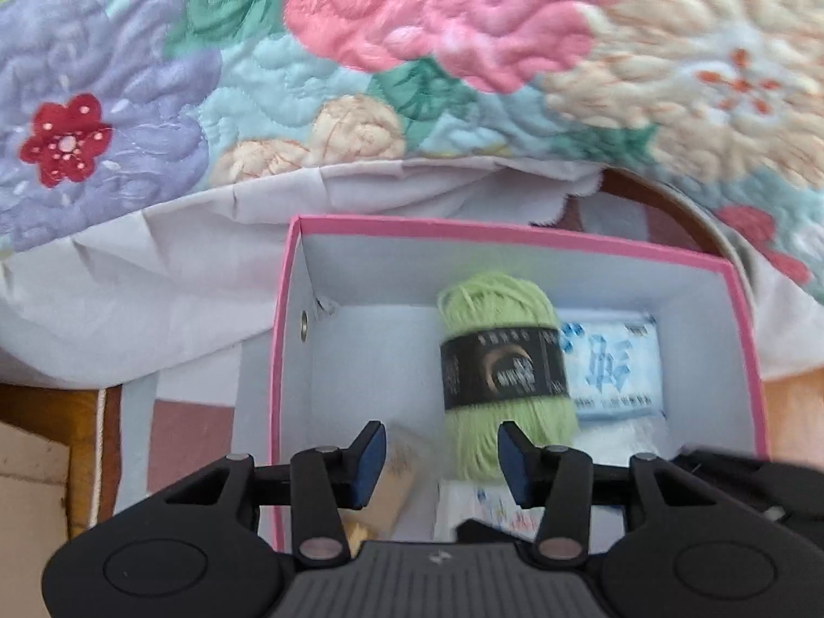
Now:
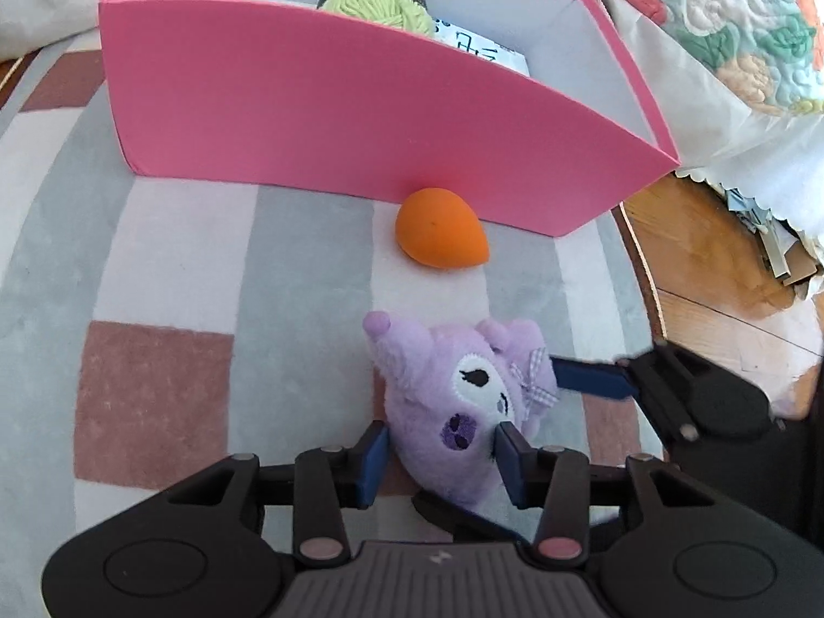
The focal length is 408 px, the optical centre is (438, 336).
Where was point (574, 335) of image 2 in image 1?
hidden
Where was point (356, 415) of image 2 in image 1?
out of view
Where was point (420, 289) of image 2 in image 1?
out of view
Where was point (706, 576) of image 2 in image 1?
on the gripper
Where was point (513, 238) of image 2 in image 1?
hidden
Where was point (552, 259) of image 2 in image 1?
hidden
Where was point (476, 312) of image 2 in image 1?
out of view
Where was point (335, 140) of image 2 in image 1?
hidden
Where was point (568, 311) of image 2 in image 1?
hidden
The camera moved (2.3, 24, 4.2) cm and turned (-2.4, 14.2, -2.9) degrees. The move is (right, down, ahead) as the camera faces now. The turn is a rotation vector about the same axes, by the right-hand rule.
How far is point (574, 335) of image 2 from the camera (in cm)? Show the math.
Match in image 1: hidden, so can't triangulate
Depth ≈ 25.8 cm
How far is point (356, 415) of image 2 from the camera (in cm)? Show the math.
Match in image 1: out of view, so can't triangulate
Depth ≈ 17.8 cm
